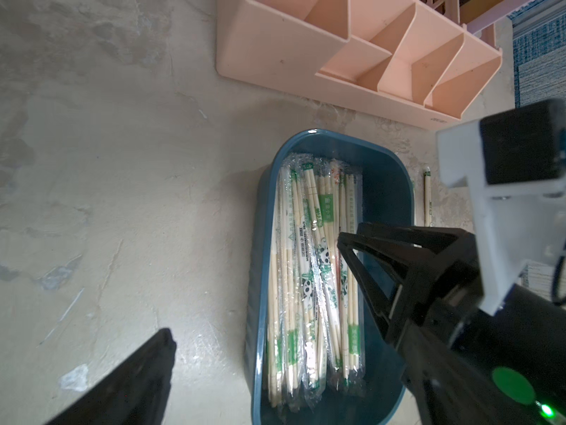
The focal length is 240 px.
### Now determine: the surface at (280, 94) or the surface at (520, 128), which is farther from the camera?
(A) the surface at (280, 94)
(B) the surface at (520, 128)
(A)

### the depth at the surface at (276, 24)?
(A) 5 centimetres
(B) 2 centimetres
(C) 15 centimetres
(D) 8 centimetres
(C)

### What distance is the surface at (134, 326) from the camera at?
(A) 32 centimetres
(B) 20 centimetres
(B)

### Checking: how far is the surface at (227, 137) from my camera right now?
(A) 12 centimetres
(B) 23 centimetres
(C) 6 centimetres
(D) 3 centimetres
(B)

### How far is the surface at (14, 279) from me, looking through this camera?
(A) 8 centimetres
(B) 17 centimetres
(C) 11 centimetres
(B)

